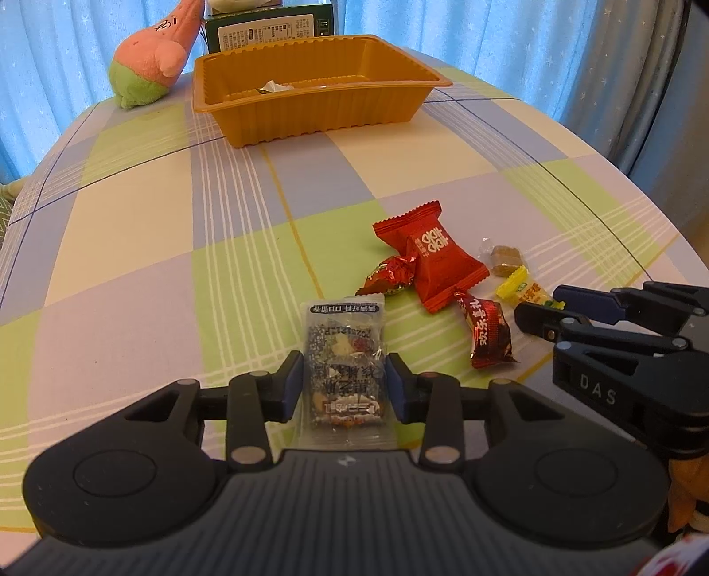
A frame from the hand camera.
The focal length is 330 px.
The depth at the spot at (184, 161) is 31 cm.
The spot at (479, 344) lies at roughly 17 cm from the camera.
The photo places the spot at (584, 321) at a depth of 13 cm.
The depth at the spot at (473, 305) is 18 cm.
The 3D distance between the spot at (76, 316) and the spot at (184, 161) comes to 20 cm.
